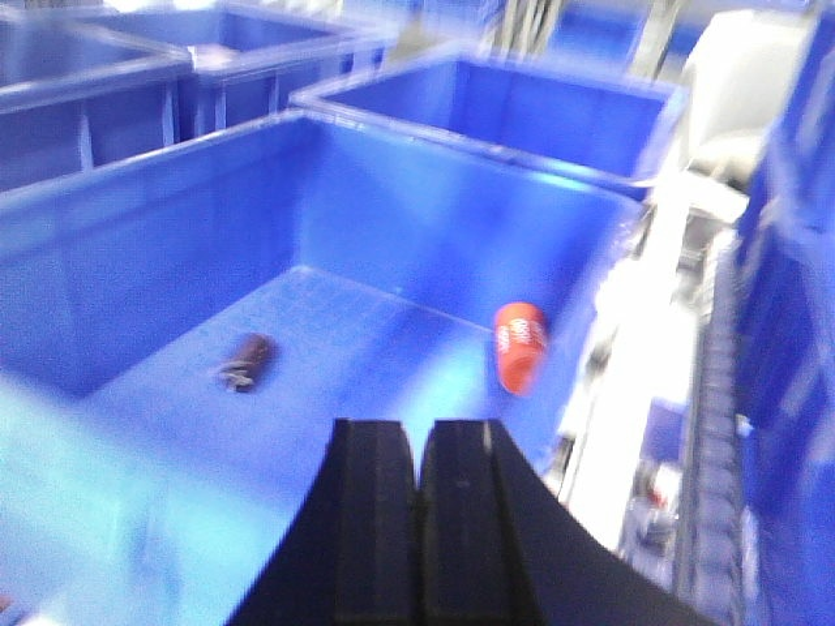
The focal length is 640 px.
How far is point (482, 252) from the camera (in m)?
0.579
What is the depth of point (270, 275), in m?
0.616
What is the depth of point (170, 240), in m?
0.474
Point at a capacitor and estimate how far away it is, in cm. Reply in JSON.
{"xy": [245, 361], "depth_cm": 49.7}
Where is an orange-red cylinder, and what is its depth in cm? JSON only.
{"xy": [521, 342], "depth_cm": 52.3}
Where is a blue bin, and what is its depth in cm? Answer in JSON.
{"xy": [393, 196], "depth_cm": 59.0}
